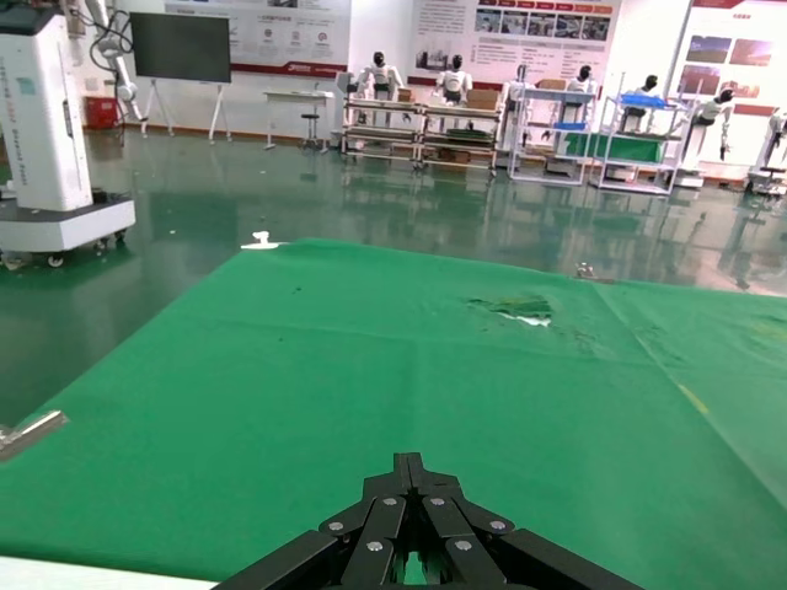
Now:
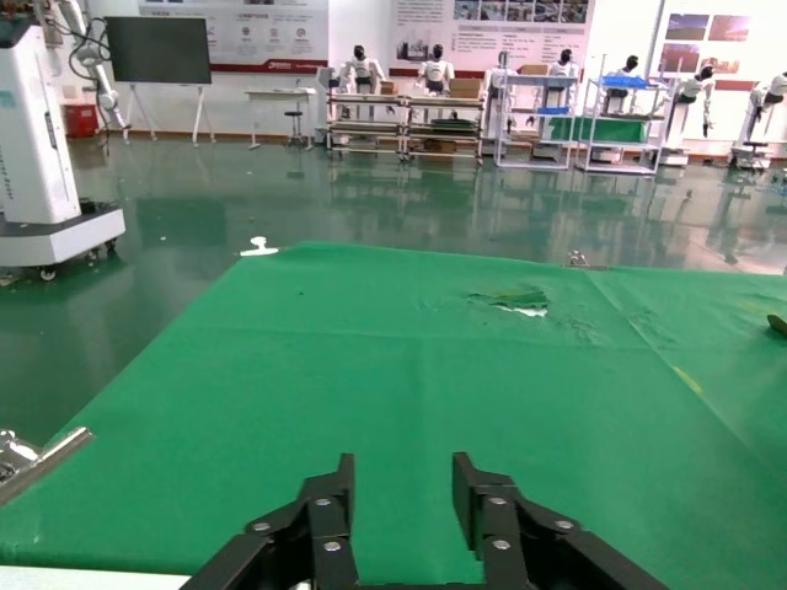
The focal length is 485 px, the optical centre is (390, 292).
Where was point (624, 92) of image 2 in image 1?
[641, 111]
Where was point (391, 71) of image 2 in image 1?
[410, 79]
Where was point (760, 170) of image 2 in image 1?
[776, 196]
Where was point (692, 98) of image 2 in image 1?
[711, 121]
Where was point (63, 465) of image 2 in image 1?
[31, 448]
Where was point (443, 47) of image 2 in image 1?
[462, 58]
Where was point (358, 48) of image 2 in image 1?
[378, 55]
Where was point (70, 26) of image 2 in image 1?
[93, 17]
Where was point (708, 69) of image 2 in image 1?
[728, 92]
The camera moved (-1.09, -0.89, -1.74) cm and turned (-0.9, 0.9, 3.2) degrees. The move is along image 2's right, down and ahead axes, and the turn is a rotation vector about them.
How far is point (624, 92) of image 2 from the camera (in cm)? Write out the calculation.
In image 1: (641, 111)
Lens distortion: small
With the camera's turn undone = (641, 111) rotated by (0.9, -0.9, -3.2) degrees = (622, 90)
Shift in x = 622 - 624 = -2 px, too small to triangulate
Depth ≈ 493.8 cm
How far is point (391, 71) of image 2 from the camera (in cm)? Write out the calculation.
In image 1: (410, 79)
Lens distortion: small
With the camera's turn undone = (410, 79) rotated by (0.9, -0.9, -3.2) degrees = (390, 69)
Shift in y = 69 - 71 = -2 px, too small to triangulate
Depth ≈ 547.0 cm
